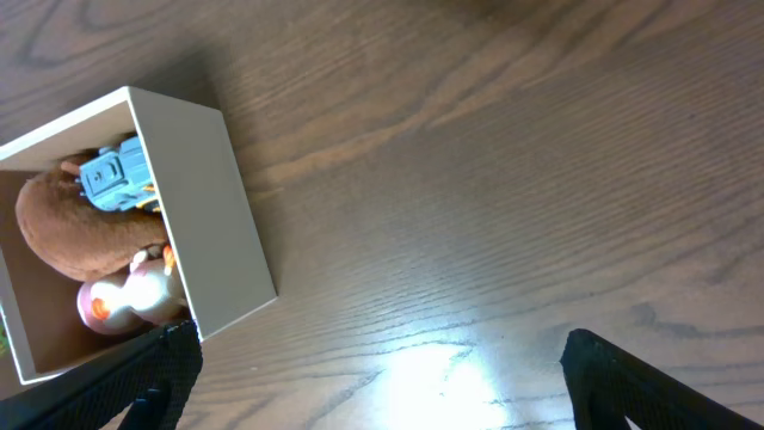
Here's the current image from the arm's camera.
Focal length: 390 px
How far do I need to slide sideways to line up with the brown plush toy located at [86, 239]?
Left 0.24 m.
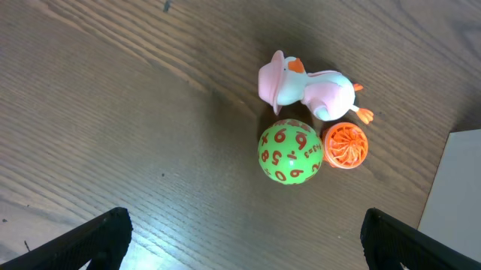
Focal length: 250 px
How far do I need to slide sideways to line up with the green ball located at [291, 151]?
Right 0.04 m.
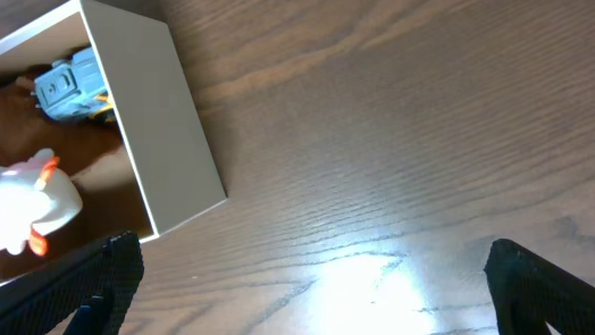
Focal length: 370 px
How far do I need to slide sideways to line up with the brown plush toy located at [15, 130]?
Left 0.26 m.
